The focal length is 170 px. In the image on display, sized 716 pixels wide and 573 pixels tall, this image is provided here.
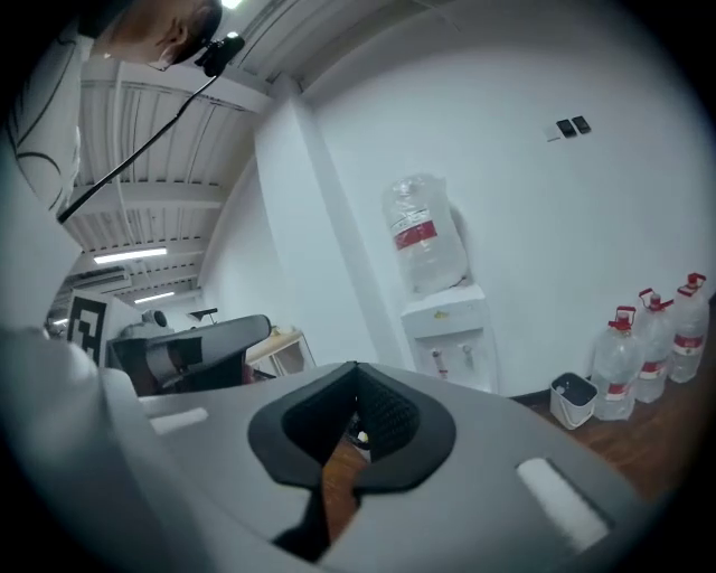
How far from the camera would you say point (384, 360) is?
2.691ft

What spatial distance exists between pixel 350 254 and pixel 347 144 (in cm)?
73.1

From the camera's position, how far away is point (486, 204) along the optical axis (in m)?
0.611

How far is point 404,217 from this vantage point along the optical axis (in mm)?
570

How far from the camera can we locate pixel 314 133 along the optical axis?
90.1cm

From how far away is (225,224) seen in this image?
7.080 ft

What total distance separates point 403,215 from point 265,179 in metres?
1.074

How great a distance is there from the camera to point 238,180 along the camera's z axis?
5.015 feet

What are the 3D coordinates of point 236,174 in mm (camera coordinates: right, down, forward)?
(-1540, -1379, 1639)

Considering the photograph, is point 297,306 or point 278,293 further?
point 278,293

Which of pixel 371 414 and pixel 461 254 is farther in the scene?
pixel 461 254

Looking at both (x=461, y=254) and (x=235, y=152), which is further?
(x=235, y=152)

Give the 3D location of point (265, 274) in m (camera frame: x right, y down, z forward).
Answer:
(-0.993, -0.090, 1.674)

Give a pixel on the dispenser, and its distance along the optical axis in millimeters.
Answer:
(452,332), 506 millimeters

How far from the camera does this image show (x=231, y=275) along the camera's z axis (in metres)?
2.288

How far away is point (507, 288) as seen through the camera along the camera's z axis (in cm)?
62.0

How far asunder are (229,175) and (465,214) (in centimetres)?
265.3

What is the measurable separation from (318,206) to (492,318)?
1.024 m
